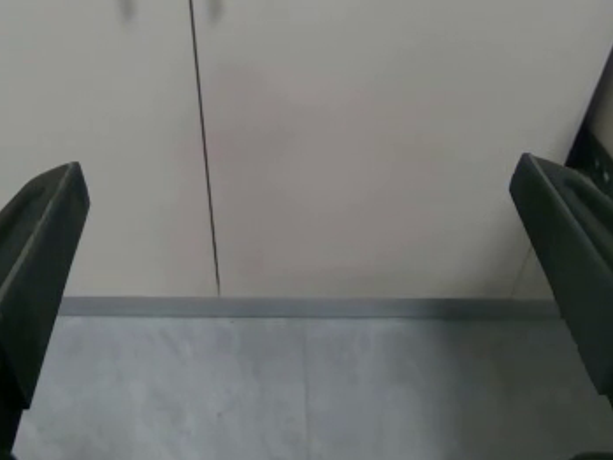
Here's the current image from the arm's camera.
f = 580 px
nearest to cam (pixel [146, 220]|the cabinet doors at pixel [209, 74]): cabinet doors at pixel [209, 74]
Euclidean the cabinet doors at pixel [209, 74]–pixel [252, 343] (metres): 0.423
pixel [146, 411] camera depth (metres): 0.752
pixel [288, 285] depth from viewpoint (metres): 0.756
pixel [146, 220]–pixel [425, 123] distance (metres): 0.330
